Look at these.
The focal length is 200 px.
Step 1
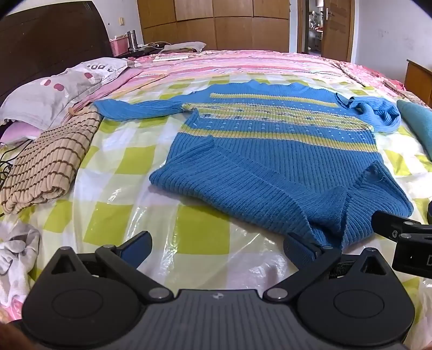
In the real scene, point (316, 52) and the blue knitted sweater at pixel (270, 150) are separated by 4638mm, point to point.
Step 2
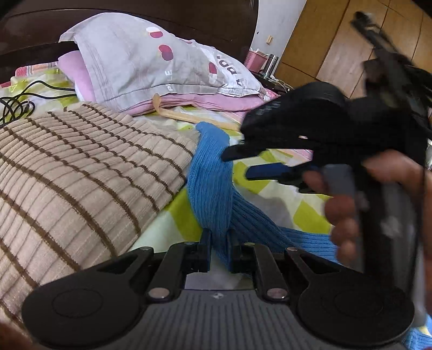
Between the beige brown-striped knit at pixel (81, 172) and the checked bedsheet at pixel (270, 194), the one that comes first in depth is the beige brown-striped knit.
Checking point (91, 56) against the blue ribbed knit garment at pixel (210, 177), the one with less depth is the blue ribbed knit garment at pixel (210, 177).
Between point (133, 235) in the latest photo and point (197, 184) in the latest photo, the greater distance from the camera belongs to point (197, 184) in the latest photo.
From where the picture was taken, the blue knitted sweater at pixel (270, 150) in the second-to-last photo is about 262mm away.
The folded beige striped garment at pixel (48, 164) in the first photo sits 238mm from the camera.
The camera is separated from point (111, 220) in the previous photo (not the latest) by 208mm.
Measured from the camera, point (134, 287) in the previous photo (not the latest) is 61mm away.
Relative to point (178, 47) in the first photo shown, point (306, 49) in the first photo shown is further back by 1940mm.
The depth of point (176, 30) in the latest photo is 637mm.
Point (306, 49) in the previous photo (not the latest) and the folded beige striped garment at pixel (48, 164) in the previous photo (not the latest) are 4642mm apart.
